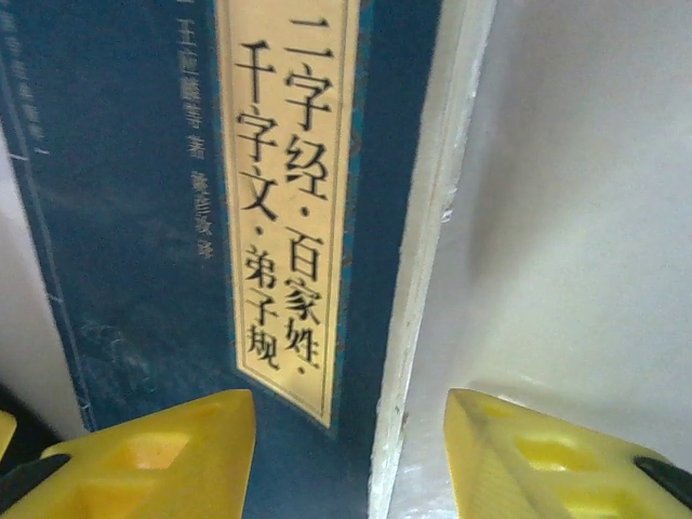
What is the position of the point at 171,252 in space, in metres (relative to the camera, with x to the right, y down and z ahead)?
(-0.043, -0.002, 0.105)

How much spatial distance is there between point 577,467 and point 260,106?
81 mm

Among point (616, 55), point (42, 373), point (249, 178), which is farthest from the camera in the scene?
point (42, 373)

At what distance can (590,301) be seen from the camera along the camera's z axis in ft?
0.25

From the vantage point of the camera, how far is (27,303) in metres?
0.17

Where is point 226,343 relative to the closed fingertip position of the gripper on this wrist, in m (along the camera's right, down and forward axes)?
(-0.031, -0.012, 0.014)

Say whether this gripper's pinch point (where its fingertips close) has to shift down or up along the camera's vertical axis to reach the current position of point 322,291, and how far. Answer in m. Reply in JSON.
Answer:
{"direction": "up", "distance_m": 0.027}

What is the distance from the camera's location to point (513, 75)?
67 mm

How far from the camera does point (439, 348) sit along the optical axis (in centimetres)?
9.5

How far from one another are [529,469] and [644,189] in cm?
4.7

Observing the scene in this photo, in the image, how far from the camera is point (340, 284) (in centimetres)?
8.3

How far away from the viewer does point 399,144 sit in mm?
68

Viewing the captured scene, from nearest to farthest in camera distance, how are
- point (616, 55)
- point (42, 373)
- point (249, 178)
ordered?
point (616, 55) < point (249, 178) < point (42, 373)

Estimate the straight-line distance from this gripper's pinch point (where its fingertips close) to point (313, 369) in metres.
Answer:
0.01

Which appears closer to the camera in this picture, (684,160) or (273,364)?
(684,160)

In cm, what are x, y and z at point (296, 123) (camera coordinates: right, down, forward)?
(-0.8, -2.4, 7.4)

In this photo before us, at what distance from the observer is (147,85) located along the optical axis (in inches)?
3.47

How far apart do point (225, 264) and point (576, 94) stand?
0.07 meters

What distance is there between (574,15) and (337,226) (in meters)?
0.05

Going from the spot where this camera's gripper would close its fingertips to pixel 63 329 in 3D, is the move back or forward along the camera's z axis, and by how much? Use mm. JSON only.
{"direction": "forward", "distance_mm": 57}

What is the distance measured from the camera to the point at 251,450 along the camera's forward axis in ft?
0.30

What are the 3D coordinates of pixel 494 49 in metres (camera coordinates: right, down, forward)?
(0.023, -0.032, 0.065)

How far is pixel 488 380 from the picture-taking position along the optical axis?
3.65 inches

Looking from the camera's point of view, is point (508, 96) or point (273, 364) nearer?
point (508, 96)

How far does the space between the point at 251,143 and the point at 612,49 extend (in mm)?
60

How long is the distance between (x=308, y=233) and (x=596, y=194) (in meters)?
0.05

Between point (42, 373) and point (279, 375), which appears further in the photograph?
point (42, 373)
